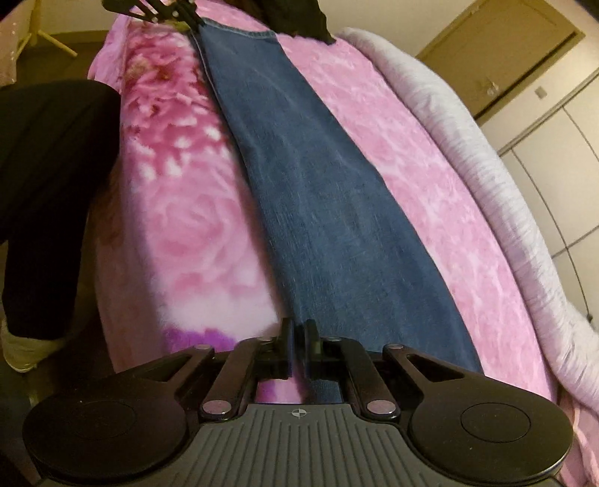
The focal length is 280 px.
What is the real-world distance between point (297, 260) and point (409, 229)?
154 mm

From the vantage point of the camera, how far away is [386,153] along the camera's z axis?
43.7 centimetres

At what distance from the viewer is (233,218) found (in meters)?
0.189

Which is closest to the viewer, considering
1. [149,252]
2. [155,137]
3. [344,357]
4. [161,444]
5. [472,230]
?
[161,444]

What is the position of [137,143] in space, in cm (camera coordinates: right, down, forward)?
(-11.9, -8.6, 17.5)

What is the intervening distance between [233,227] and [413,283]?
172 millimetres

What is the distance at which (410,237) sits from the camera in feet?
0.898

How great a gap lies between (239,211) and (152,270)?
76 millimetres

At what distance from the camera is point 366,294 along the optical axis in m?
0.214

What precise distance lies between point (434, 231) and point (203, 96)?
1.206 feet

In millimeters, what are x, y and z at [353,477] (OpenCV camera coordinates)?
(10, 38, 36)

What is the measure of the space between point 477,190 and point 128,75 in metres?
0.833

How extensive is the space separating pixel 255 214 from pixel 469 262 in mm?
423

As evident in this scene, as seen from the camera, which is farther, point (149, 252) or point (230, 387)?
point (149, 252)

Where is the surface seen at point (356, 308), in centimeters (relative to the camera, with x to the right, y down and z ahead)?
(4.3, 3.6, 19.1)

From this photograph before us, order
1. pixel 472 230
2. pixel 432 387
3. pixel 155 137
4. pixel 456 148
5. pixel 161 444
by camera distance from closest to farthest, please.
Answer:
pixel 161 444 < pixel 432 387 < pixel 155 137 < pixel 472 230 < pixel 456 148

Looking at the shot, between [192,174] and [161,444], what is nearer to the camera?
[161,444]

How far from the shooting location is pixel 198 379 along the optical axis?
0.072 meters

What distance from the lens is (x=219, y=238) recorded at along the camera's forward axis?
0.176 metres

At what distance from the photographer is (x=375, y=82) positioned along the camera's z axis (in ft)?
2.291

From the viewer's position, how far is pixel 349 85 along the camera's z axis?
1.773 ft

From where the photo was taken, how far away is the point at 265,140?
0.231 meters

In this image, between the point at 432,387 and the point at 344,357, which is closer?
the point at 432,387
